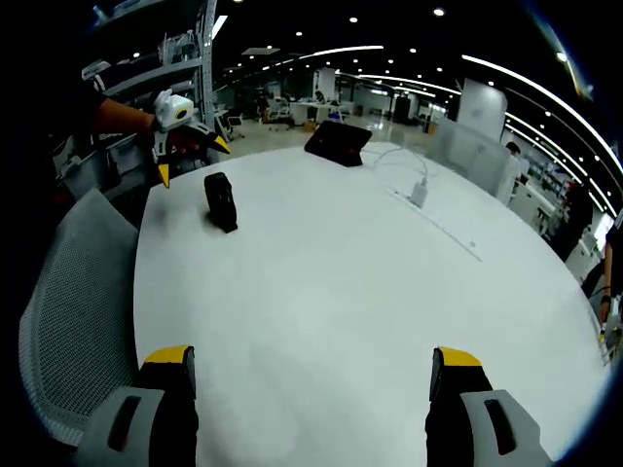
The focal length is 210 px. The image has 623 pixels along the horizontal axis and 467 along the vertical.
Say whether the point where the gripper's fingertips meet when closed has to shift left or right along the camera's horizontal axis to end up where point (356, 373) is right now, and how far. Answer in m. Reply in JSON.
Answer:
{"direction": "right", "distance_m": 0.040}

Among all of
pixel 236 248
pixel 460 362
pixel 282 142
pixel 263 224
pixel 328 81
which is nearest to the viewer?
pixel 460 362

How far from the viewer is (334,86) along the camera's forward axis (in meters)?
4.180

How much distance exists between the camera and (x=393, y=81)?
390.7 cm

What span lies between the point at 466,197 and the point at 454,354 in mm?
633

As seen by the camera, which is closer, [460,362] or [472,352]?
[460,362]

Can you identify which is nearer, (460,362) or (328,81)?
(460,362)

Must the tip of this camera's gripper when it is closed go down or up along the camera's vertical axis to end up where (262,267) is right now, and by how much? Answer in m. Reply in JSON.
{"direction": "up", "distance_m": 0.034}

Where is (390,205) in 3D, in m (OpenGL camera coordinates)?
(0.166, 0.090, -0.417)

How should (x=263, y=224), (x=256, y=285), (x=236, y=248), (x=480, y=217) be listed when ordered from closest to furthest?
(x=256, y=285)
(x=236, y=248)
(x=263, y=224)
(x=480, y=217)

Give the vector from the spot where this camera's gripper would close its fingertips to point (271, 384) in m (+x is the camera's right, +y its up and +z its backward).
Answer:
(-0.047, -0.075, -0.044)

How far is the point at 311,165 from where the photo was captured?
0.550 m

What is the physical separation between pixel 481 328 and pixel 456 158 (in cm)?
97.7

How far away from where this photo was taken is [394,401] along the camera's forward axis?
15.6 centimetres

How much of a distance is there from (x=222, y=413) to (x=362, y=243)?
303mm

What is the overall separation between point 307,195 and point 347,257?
189 millimetres

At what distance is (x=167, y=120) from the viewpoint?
0.845 ft

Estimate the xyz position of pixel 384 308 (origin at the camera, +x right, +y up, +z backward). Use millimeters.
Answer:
(88, -77, -241)

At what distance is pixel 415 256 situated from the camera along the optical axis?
30.9 centimetres

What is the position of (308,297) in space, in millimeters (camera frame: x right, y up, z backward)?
(-7, -62, -250)

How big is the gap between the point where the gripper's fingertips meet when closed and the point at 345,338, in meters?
0.100

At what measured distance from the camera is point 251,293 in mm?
249

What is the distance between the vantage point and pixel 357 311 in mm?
237

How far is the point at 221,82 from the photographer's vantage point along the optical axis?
141.16 inches

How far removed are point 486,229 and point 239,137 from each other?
4.005m

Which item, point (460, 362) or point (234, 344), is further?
point (234, 344)

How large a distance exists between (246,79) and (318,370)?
586.0cm
